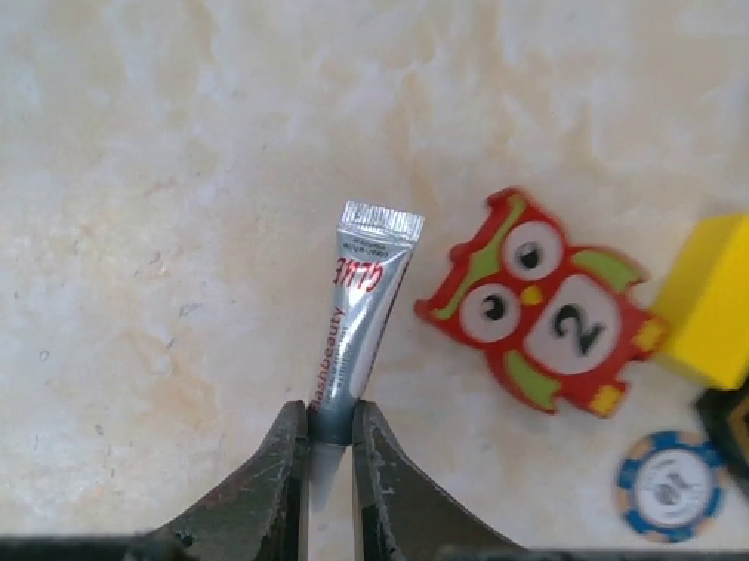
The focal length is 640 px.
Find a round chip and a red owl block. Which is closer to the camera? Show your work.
Round chip: at (672, 465), depth ≈ 22.1 cm
Red owl block: at (529, 302), depth ≈ 19.6 cm
Comparison: 19.6 < 22.1
Answer: red owl block
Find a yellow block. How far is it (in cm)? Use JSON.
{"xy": [737, 262], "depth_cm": 19.6}
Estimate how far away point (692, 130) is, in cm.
21.7
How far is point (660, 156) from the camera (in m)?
0.217
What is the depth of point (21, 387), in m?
0.199
